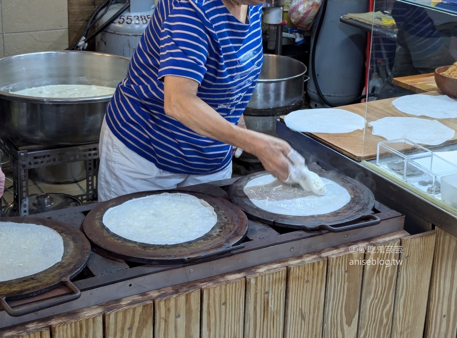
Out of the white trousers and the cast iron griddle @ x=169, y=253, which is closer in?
the cast iron griddle
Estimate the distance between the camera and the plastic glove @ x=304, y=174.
about 2.05 meters
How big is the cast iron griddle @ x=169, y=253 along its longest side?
about 0.36 meters
